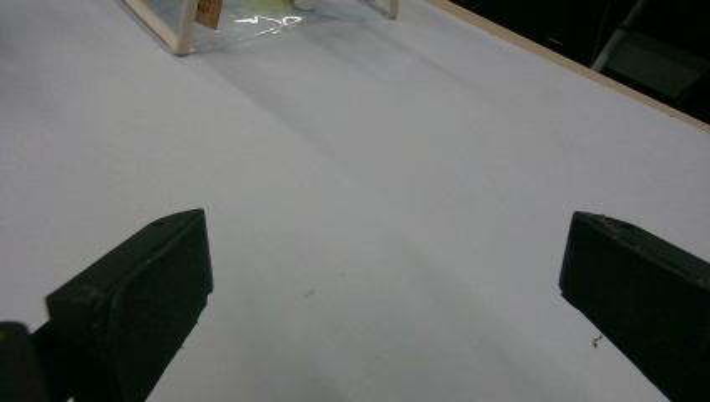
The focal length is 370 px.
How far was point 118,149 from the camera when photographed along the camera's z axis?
0.216 meters

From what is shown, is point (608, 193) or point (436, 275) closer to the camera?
point (436, 275)

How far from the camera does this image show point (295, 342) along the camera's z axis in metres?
0.157

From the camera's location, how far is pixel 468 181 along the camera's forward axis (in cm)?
24.3

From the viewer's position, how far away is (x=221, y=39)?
0.323 meters

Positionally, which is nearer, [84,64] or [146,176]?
[146,176]

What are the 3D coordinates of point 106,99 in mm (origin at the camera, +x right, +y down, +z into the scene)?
(-168, -68, 245)

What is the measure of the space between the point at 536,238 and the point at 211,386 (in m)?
0.189

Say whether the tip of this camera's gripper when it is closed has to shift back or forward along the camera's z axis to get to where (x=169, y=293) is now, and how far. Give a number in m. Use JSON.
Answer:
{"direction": "back", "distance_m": 0.043}

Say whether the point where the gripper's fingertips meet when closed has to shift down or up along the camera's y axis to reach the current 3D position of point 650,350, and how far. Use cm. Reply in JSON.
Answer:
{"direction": "down", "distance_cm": 2.2}

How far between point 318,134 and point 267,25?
0.170 meters

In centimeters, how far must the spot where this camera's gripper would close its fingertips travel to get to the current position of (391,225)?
9.7

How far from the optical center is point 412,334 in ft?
0.549

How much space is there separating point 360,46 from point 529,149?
18.6 centimetres

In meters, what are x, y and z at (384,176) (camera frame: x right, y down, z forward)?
(0.019, -0.015, 0.235)

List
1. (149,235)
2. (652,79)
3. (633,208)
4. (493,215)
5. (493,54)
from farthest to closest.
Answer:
(652,79), (493,54), (633,208), (493,215), (149,235)

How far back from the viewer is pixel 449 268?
19.5 cm

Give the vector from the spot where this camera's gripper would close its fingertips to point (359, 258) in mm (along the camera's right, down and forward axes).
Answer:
(-6, 24, 78)

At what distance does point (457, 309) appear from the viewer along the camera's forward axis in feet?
0.588

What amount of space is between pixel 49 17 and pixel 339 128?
268 millimetres

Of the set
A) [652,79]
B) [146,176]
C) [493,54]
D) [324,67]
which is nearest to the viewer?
[146,176]

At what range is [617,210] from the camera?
0.811 feet

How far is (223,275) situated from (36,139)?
0.148m

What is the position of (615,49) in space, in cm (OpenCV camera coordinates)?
(98.3, -56.9, 136.0)

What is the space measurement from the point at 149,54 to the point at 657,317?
1.123 feet

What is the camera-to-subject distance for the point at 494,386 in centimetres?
15.7

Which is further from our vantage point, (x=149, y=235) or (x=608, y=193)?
(x=608, y=193)
